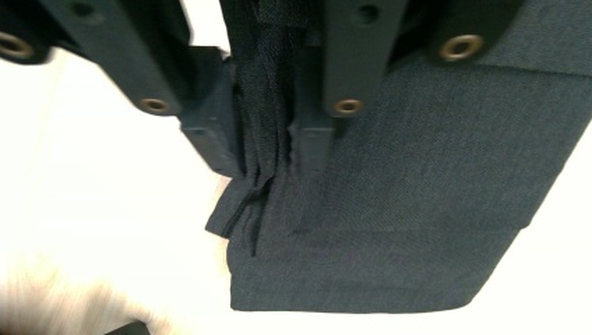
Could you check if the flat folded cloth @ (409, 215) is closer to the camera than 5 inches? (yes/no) No
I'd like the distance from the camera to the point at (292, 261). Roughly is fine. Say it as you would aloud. Seven inches
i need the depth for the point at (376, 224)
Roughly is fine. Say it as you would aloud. Seven inches
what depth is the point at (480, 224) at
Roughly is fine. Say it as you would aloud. Seven inches
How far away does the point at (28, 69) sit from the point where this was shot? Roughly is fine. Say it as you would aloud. Six inches
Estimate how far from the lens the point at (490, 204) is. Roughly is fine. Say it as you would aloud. Seven inches
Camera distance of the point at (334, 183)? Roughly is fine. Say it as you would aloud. Six inches
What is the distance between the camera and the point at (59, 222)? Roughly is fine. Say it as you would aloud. Eight inches
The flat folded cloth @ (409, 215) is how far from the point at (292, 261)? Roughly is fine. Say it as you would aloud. Three inches
